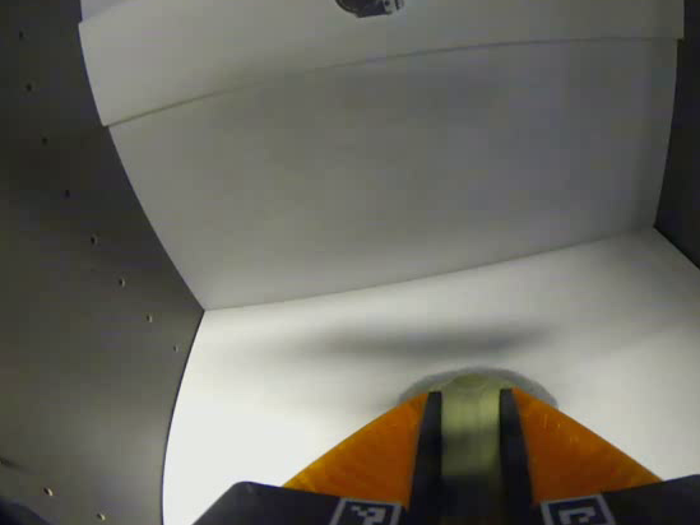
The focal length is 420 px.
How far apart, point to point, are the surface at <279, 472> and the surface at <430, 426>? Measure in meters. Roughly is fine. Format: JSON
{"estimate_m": 0.11}
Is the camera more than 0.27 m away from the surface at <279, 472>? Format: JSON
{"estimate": false}
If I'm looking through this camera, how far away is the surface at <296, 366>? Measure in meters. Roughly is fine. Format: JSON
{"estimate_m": 0.25}
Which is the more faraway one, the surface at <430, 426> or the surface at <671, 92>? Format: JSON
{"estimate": "surface at <671, 92>"}
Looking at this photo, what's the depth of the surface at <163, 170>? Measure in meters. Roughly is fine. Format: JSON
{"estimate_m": 0.23}
